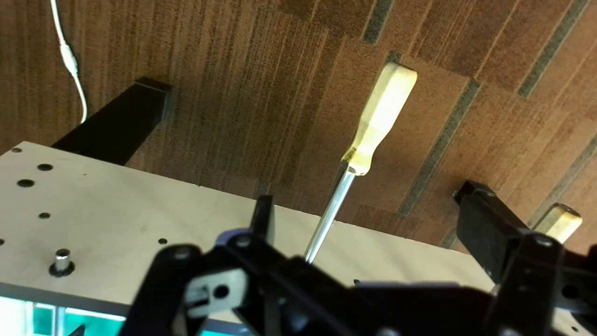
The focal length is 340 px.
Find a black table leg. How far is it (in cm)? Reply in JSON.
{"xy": [116, 121], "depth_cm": 85.7}
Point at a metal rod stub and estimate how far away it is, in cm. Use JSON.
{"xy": [62, 262], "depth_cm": 41.7}
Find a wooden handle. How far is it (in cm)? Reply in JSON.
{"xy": [382, 114], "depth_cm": 34.7}
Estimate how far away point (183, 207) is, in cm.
61.0
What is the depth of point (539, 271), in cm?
9.3
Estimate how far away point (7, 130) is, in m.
1.164
